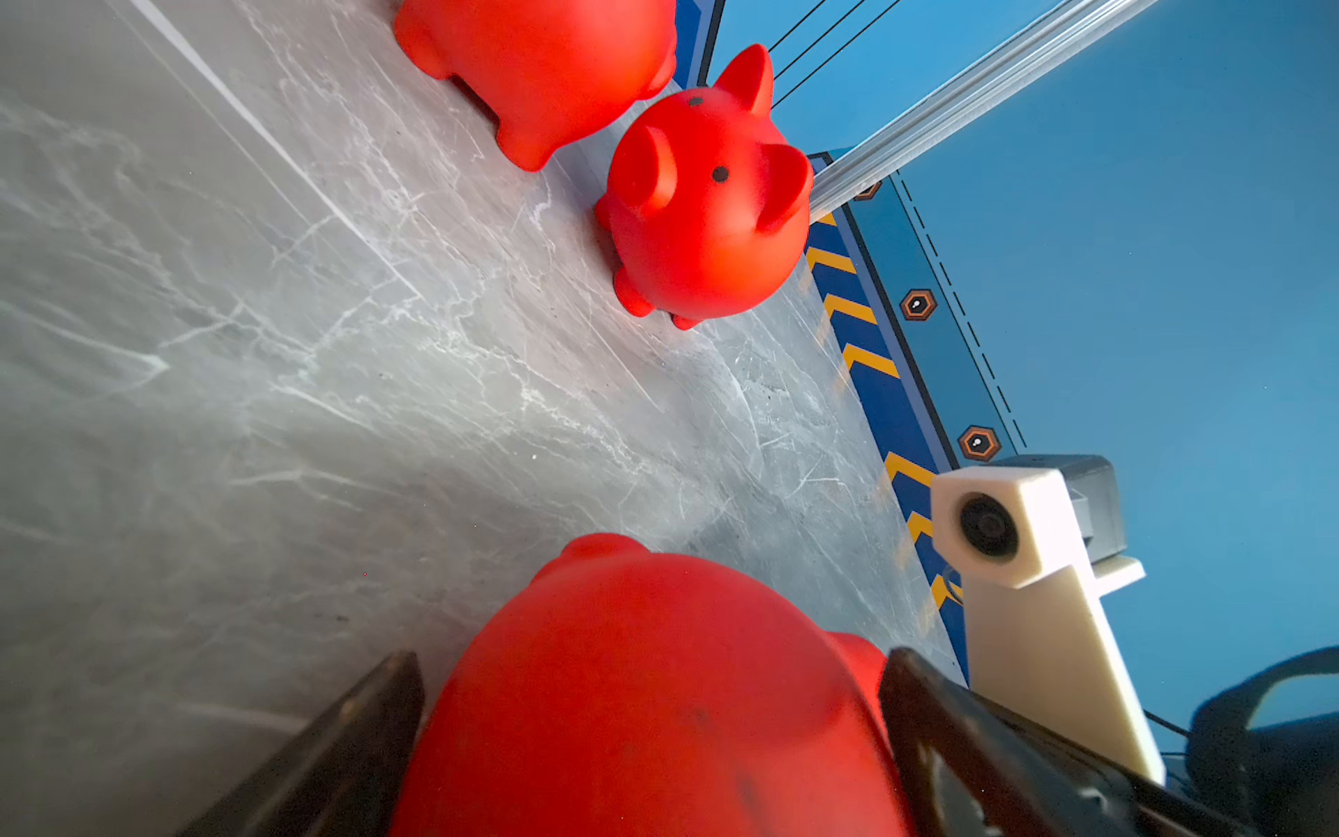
[request] Edge to edge, how wide is the gripped red piggy bank at <704, 207>?
[reply] 9.3 cm
